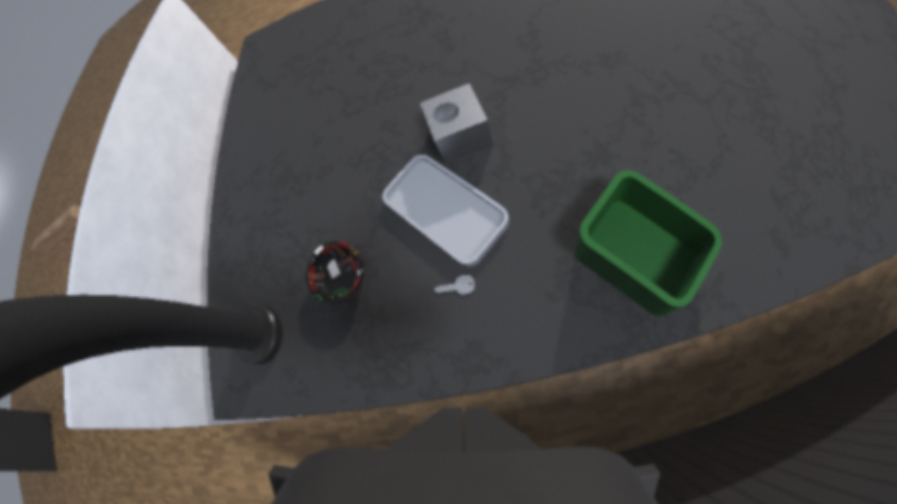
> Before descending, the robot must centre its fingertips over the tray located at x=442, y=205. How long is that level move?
24.3 cm.
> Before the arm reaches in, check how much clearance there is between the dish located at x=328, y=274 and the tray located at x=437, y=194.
7.4 cm.
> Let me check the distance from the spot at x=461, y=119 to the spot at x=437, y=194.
10.7 cm.
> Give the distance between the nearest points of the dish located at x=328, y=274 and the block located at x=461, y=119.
17.0 cm.
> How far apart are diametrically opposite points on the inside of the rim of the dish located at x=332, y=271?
7.6 cm.
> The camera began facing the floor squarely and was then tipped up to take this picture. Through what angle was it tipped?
22°.
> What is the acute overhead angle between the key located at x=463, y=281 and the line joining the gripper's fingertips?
7°.
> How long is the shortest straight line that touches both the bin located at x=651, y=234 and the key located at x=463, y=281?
13.1 cm.
